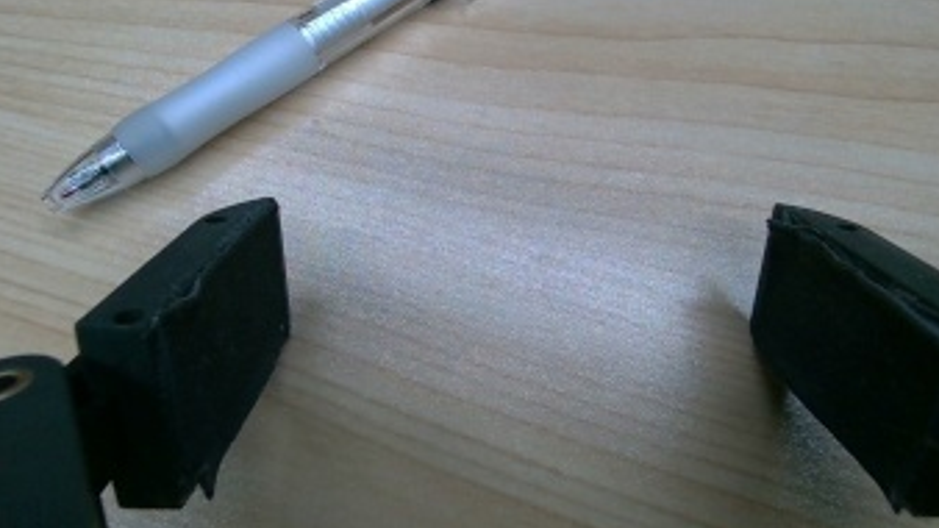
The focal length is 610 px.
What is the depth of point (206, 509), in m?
0.09
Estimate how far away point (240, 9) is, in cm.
13.4
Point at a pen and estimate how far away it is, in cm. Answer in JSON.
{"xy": [312, 20], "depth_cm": 11.9}
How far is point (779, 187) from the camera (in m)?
0.12
